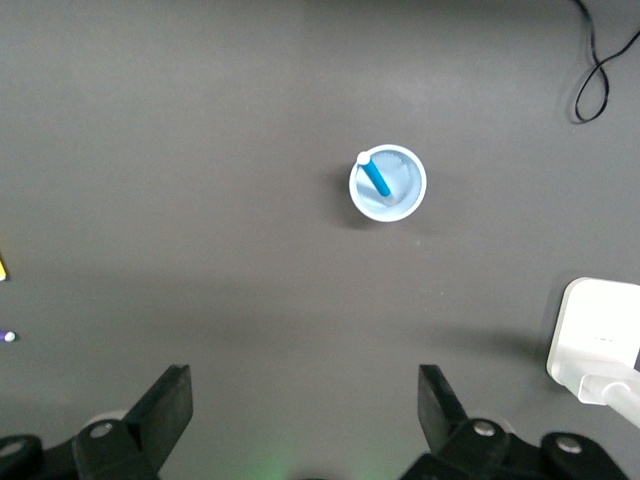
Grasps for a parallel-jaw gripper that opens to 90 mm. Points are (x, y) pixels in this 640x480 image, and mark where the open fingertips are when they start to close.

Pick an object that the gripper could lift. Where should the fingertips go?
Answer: [[357, 175], [378, 159]]

